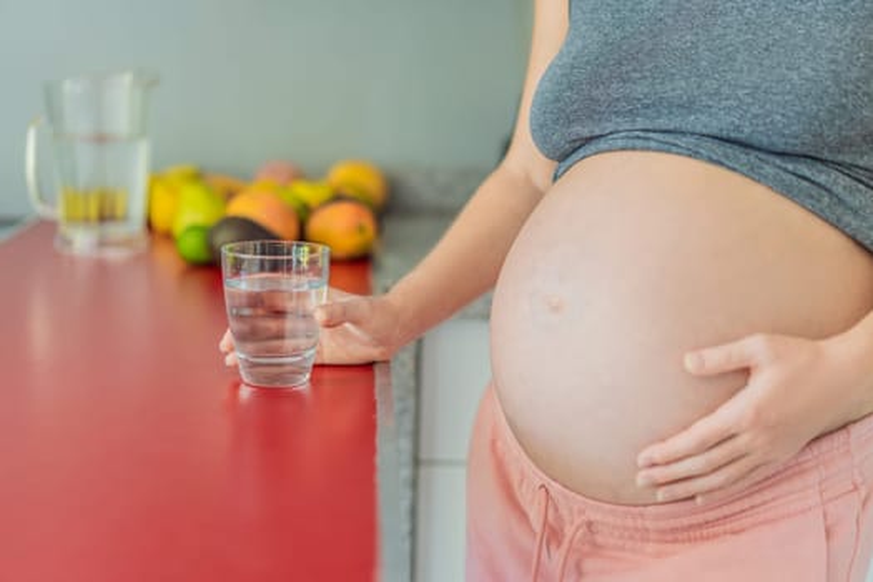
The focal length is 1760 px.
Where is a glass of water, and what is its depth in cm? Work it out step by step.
Position in the image: (275, 308)
Opposite edges: (275, 241), (275, 386)
Span in the image = 386 - 241 = 145 px
Real span ≈ 12.3 cm
Depth = focal length · real span / span in the image = 1760 · 12.3 / 145 = 149.3 cm
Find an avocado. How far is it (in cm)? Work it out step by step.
Position in the image: (236, 233)
Opposite edges: (210, 236), (278, 236)
Span in the image = 278 - 210 = 68 px
Real span ≈ 7.5 cm
Depth = focal length · real span / span in the image = 1760 · 7.5 / 68 = 194.1 cm
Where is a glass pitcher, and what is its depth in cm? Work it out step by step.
Position in the image: (95, 162)
Opposite edges: (93, 255), (98, 75)
Span in the image = √((98 - 93)² + (255 - 75)²) = 180 px
Real span ≈ 21.9 cm
Depth = focal length · real span / span in the image = 1760 · 21.9 / 180 = 214.1 cm
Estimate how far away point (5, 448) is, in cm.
138.2
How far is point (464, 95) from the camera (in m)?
2.441
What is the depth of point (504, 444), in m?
1.539
